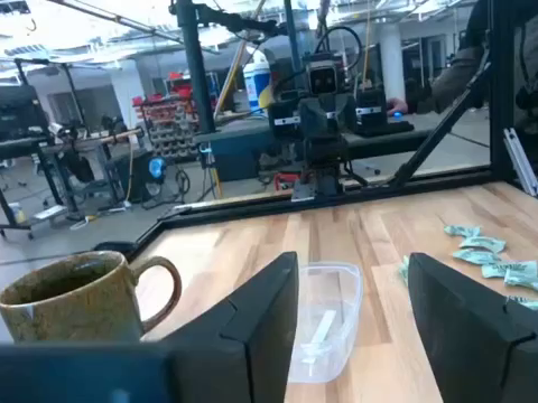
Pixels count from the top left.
What is the projected distance from the fingertips to the brown mug near (70, 301) along the approach direction? Tell me briefly. Something like 143 mm.
Estimate the left/right move needed to align the gripper with the brown mug near (70, 301). Tell me briefly. 209 mm left, more or less.
From the hand camera, give the brown mug near (70, 301)'s vertical offset from the gripper centerline. Answer in a sentence. The brown mug near (70, 301) is 113 mm down.
